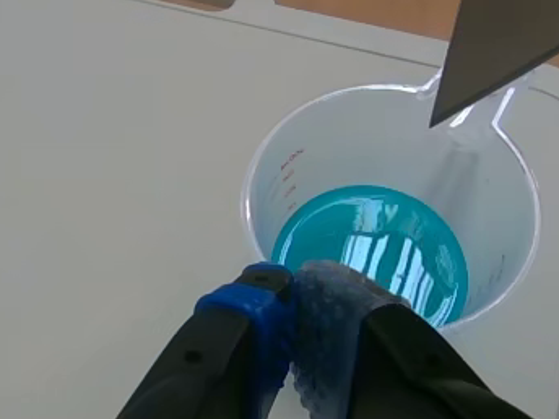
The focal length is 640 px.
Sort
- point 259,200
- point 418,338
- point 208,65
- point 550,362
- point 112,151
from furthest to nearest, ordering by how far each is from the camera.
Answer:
point 208,65 > point 112,151 > point 550,362 > point 259,200 > point 418,338

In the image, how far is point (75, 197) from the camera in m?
0.311

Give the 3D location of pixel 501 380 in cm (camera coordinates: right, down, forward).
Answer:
(9.2, 7.1, 26.6)

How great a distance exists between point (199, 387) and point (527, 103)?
0.296 metres

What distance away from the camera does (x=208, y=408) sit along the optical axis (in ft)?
0.258

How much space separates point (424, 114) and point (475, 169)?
2.8 centimetres

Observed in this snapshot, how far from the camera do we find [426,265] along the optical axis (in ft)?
0.879

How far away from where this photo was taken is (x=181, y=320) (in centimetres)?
28.0

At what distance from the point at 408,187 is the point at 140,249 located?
0.124 m

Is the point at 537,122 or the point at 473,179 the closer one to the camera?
the point at 473,179

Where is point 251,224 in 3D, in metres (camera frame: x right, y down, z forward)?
(-0.010, 0.005, 0.213)

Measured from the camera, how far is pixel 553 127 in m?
0.325

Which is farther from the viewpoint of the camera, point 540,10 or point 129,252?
point 129,252

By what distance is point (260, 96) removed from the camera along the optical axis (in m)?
0.338

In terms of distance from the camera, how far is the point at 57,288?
28.8cm

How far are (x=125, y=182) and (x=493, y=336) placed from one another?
0.185m

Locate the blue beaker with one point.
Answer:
(384, 249)

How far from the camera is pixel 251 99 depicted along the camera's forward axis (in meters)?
0.337
